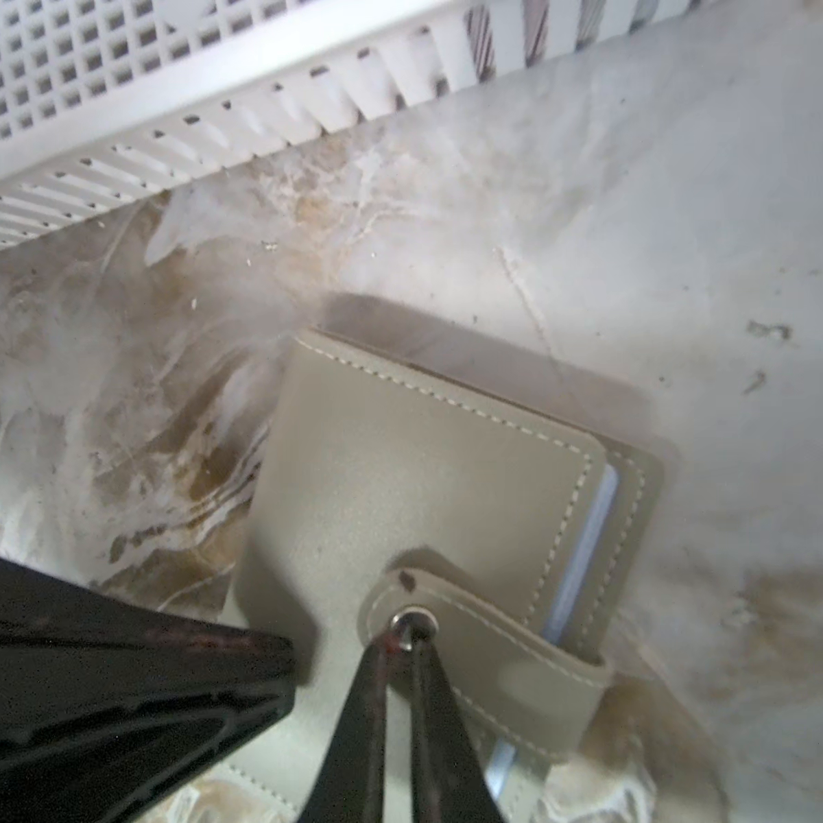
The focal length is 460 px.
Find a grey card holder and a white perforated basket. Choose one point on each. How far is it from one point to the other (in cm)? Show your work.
Grey card holder: at (429, 498), depth ≈ 9.4 cm
White perforated basket: at (219, 78), depth ≈ 7.5 cm
Gap across the image ≈ 7.6 cm
Depth gap = 9.4 - 7.5 = 1.9 cm
Straight-line distance = sqrt(gap across the image^2 + depth gap^2) = sqrt(7.6^2 + 1.9^2) = 7.8 cm
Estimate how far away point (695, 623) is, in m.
0.095
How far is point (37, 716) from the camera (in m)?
0.069
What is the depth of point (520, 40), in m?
0.085
